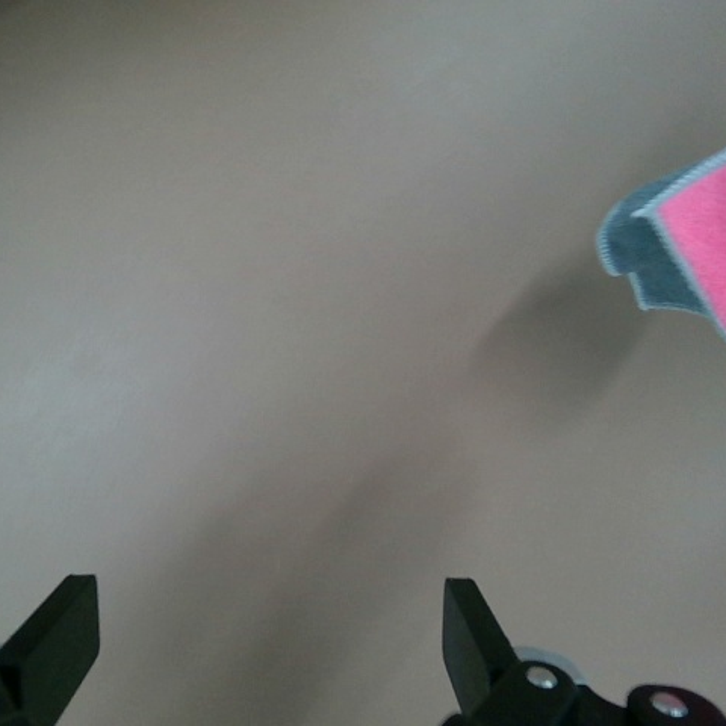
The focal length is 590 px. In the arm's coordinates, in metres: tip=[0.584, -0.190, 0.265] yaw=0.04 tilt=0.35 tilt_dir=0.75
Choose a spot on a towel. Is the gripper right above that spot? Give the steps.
Towel: pixel (722, 250)
Spot straight below the gripper: (198, 507)
Gap right in the picture ≈ 0.237 m
Gap up in the picture ≈ 0.133 m
Picture right, in the arm's axes = (cos(yaw), sin(yaw)) = (cos(0.04), sin(0.04)) = (0.999, 0.040)
Picture up, in the arm's axes = (-sin(yaw), cos(yaw)) = (-0.040, 0.999)
Move = gap right × picture right + gap up × picture up = 0.237 × (0.999, 0.040) + 0.133 × (-0.040, 0.999) = (0.231, 0.142) m
Goal = tip + move = (0.584, -0.190) + (0.231, 0.142) = (0.815, -0.048) m
Length of the move = √(0.231² + 0.142²) = 0.271 m
Lined up (within 0.02 m)? 0.271 ≥ 0.02, so no
